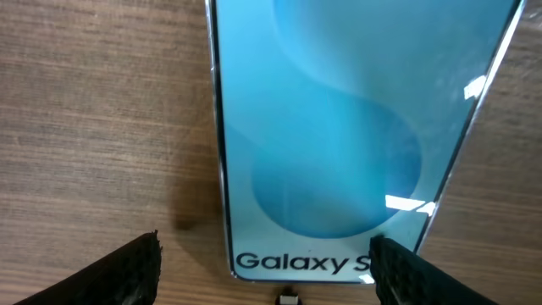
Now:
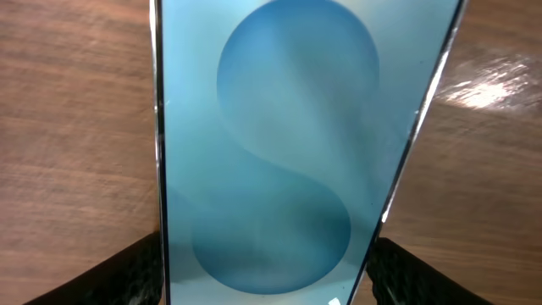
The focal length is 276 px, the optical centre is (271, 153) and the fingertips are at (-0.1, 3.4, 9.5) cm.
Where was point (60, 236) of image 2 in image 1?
[101, 184]
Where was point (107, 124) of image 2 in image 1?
[141, 64]
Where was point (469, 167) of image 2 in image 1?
[533, 105]
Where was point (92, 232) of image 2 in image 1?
[131, 180]
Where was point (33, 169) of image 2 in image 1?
[72, 116]
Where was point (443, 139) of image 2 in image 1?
[506, 73]
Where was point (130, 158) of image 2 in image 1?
[165, 101]
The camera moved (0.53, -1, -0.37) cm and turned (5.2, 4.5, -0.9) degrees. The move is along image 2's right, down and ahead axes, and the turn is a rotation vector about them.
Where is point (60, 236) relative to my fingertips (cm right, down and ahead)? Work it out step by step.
Match in image 1: (101, 184)
Lens distortion: small
Without the rotation = (101, 184) rotated by (-5.2, -4.5, 0.9) degrees = (66, 209)
Disparity in y = 209 − 236 = -27 px
Pixels from centre = 209 − 153 = 56 px
Depth = (focal length × move down − pixels from centre × move ahead) ÷ disparity = (276 × (-1) − 56 × (-0.37)) ÷ (-27) = (-276 − (-20.72)) ÷ (-27) = -255.28 ÷ (-27) = 9.5 cm
Right of the camera = (x − centre x) × depth ÷ focal length = (60 − 271) × 9.5 ÷ 276 = -7.3 cm
Down from the camera = (y − centre y) × depth ÷ focal length = (236 − 153) × 9.5 ÷ 276 = 2.9 cm
Offset = (right, down, depth) − fingertips = (-7.3, 2.9, 9.5) − (-0.1, 3.4, 9.5) = (-7.2, -0.5, 0.0) cm
Between the fingers? no
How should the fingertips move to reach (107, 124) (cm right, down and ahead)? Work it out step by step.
Match in image 1: (141, 64)
Lens distortion: small
Without the rotation = (141, 64) rotated by (-5.2, -4.5, 0.9) degrees = (118, 86)
Disparity in y = 86 − 124 = -38 px
Pixels from centre = 86 − 153 = -67 px
Depth = (focal length × move down − pixels from centre × move ahead) ÷ disparity = (276 × (-1) − (-67) × (-0.37)) ÷ (-38) = (-276 − 24.79) ÷ (-38) = -300.79 ÷ (-38) = 7.9 cm
Right of the camera = (x − centre x) × depth ÷ focal length = (107 − 271) × 7.9 ÷ 276 = -4.7 cm
Down from the camera = (y − centre y) × depth ÷ focal length = (124 − 153) × 7.9 ÷ 276 = -0.8 cm
Offset = (right, down, depth) − fingertips = (-4.7, -0.8, 7.9) − (-0.1, 3.4, 9.5) = (-4.6, -4.2, -1.6) cm
Between the fingers? no
